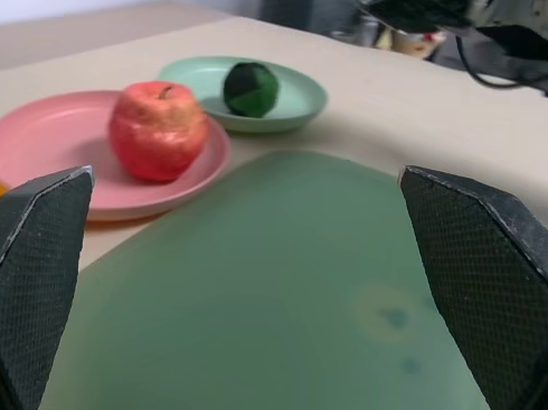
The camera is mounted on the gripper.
A grasp on the apple requires a jaw opening of about 2.9 inches.
In this image, the depth of the apple is roughly 12.5 inches.
Straight-line distance, the green-and-black fruit seen at (249,91) to the apple seen at (158,130): 5.8 inches.
